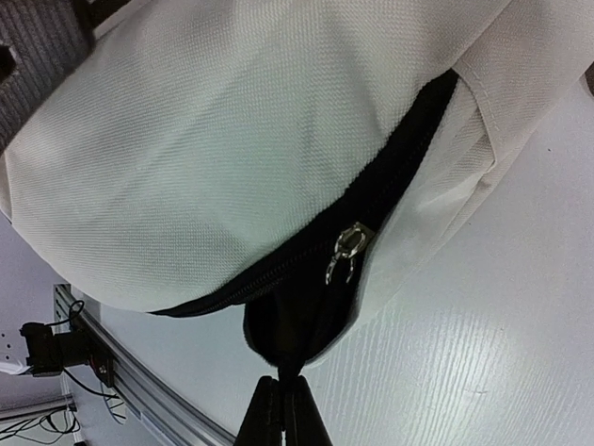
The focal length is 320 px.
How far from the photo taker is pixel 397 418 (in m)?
0.21

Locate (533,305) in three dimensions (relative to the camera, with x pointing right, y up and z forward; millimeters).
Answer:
(148, -51, 162)

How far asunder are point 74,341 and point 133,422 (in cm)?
17.2

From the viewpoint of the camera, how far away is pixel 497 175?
17.2 cm

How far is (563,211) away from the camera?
0.15m

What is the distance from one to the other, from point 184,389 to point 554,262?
39.2cm

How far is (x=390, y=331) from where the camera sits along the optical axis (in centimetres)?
21.5

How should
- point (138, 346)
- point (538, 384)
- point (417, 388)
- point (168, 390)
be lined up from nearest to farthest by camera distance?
1. point (538, 384)
2. point (417, 388)
3. point (168, 390)
4. point (138, 346)

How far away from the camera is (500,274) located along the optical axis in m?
0.18

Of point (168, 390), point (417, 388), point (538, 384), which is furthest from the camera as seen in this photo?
point (168, 390)

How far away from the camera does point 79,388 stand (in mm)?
561

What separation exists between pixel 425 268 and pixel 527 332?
0.08 meters

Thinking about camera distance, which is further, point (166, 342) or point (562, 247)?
point (166, 342)

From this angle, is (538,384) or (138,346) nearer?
(538,384)

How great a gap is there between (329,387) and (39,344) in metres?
0.46

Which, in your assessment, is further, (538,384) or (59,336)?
(59,336)

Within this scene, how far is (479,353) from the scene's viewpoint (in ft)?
0.59

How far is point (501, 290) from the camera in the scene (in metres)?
0.17

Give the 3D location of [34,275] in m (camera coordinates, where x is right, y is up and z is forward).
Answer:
(-0.561, -0.113, 0.529)

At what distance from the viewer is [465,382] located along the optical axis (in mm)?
182

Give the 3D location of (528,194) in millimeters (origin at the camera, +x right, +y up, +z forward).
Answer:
(145, 18, 167)

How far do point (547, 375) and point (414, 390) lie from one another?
95mm

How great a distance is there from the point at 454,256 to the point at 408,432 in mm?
136
